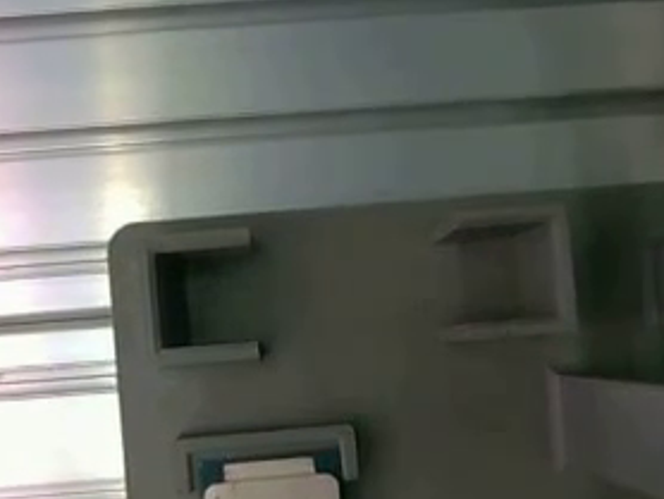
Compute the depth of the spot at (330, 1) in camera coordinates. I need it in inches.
Close to 12.9in.
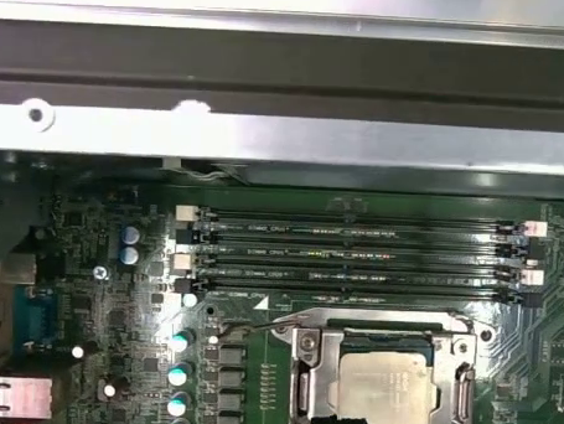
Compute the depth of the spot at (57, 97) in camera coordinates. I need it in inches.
Close to 3.0in.
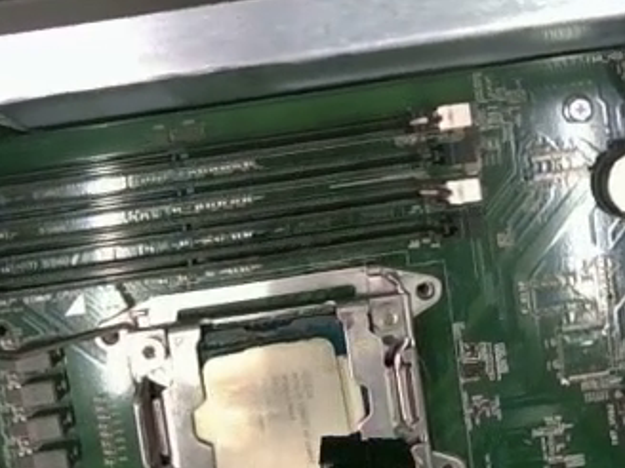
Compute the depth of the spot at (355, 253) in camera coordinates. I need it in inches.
Close to 8.9in.
